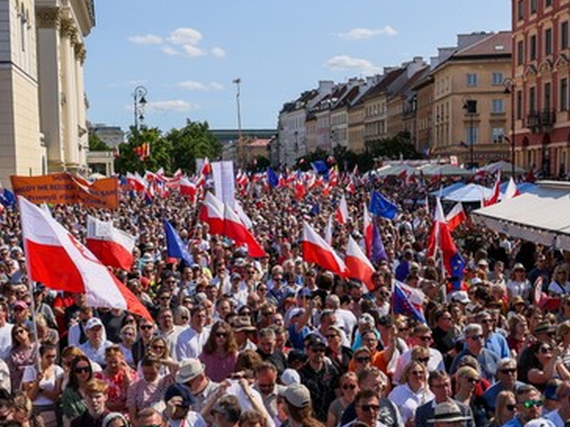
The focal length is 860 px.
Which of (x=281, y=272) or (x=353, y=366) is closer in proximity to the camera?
(x=353, y=366)

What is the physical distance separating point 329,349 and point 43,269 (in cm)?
340

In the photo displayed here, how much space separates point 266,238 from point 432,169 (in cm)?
2660

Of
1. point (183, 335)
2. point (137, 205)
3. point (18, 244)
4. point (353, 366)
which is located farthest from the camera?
point (137, 205)

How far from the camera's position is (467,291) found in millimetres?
13936

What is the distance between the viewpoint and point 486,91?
75678 millimetres

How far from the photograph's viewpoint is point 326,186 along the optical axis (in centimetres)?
3745

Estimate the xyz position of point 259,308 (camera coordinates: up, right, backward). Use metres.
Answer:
(-1.16, -0.31, -10.60)

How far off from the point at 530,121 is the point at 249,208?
31.8 metres

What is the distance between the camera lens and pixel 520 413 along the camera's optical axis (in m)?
6.24

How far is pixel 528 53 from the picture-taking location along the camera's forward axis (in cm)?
5713

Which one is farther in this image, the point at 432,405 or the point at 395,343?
the point at 395,343

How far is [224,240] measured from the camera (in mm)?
21118

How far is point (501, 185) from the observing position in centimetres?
2559

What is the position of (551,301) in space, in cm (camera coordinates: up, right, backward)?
(-135, 417, -1333)

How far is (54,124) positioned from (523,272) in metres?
43.8

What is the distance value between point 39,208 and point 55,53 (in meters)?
46.9

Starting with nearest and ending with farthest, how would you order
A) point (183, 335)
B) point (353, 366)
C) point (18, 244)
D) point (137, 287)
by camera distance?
point (353, 366)
point (183, 335)
point (137, 287)
point (18, 244)

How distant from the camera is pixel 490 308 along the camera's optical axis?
38.6 ft

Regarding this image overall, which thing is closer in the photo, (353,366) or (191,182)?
(353,366)

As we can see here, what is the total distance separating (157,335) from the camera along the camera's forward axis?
9303mm

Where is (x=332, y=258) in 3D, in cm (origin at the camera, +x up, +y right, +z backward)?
(-68, 75, -1325)

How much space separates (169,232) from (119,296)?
15.5 feet
